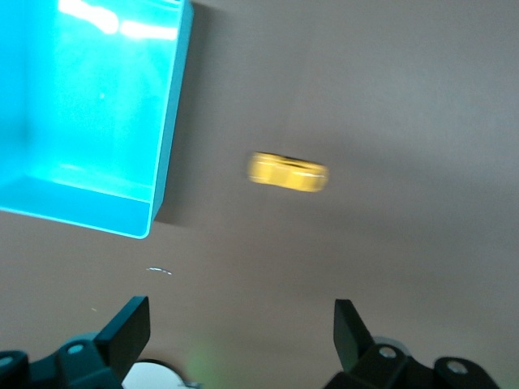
Scanning the photo from its left edge to its right, does the centre come before or after the turquoise bin located at (92, 68)? Return JSON. -> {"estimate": "after"}
If the centre marker had to be moved to sit on the turquoise bin located at (92, 68), should the marker go left or right? Return JSON. -> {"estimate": "left"}
